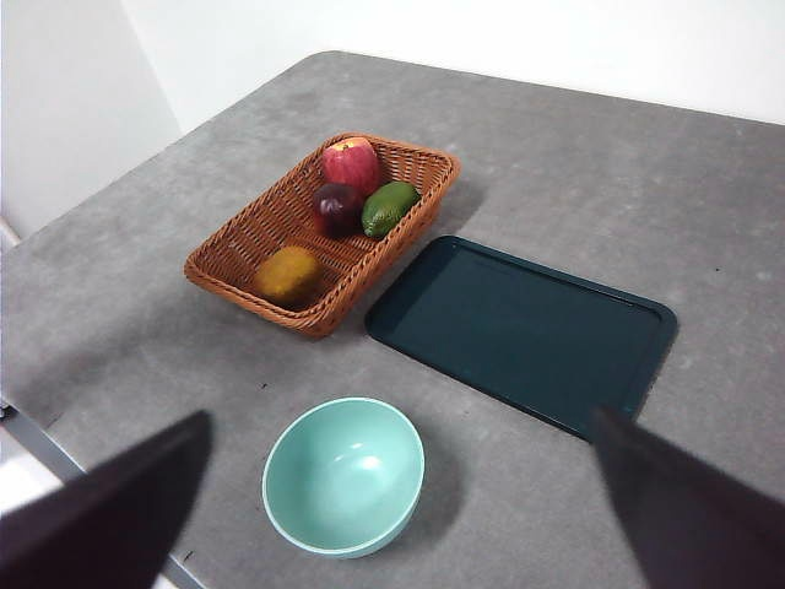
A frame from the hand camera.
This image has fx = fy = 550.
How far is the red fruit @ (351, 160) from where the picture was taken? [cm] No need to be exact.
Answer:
~65 cm.
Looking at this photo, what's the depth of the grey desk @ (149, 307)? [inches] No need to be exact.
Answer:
~25 in.
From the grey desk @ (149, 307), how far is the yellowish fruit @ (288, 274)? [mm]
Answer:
~199 mm.
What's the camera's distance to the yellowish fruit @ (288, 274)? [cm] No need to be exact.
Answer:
~55 cm.
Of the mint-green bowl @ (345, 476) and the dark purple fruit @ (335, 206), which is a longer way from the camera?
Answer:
The dark purple fruit.
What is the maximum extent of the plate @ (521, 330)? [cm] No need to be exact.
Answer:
~27 cm.
